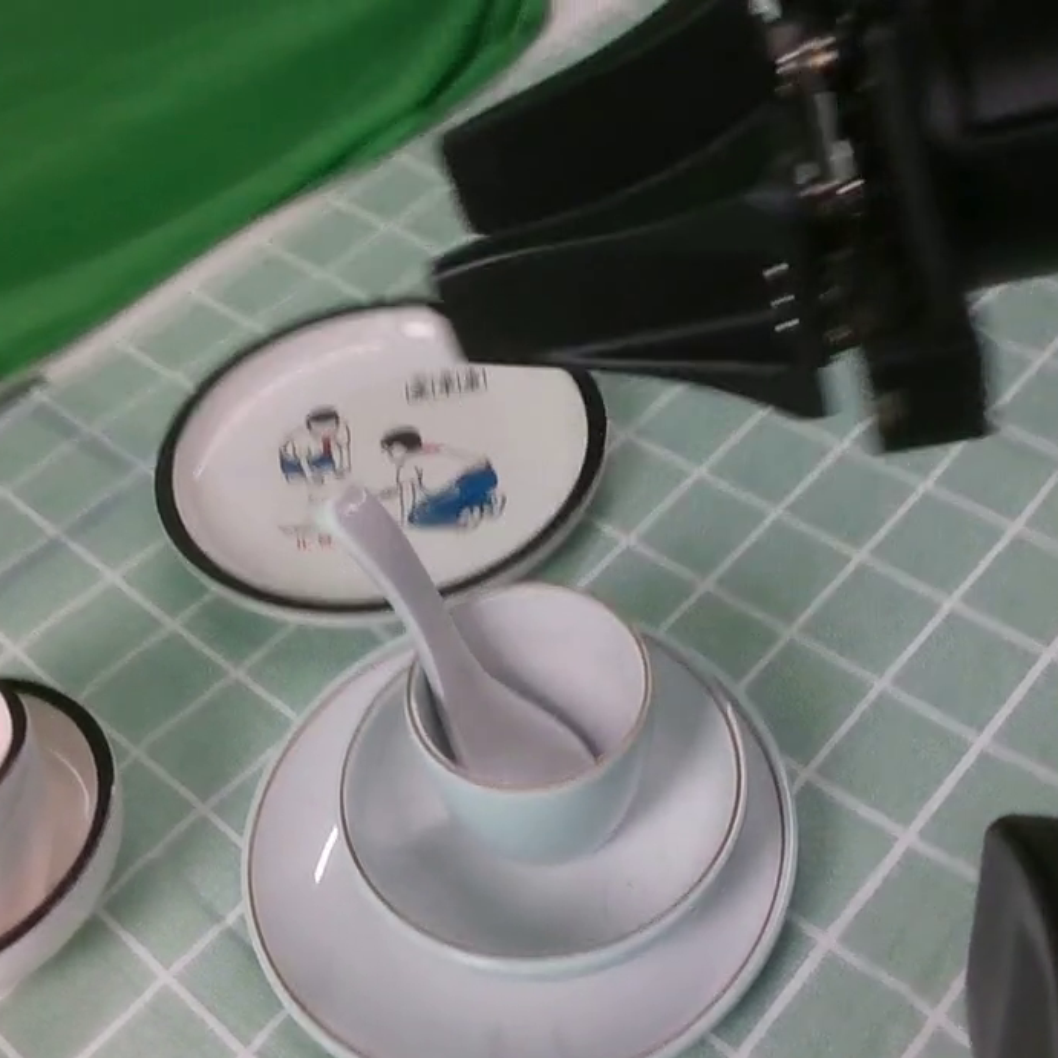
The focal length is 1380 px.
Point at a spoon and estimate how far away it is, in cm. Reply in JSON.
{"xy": [518, 747], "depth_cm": 41.9}
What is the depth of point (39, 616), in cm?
55.7
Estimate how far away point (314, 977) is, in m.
0.425
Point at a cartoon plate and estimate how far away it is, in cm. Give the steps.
Pixel: (348, 400)
Endpoints: (162, 520), (598, 394)
Size in pixels = √((598 − 162)² + (520 − 394)²) = 454 px
True size ≈ 18.7 cm
Distance = focal length × true size / size in pixels = 1380 × 18.7 / 454 = 56.8 cm
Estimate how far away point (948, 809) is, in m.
0.466
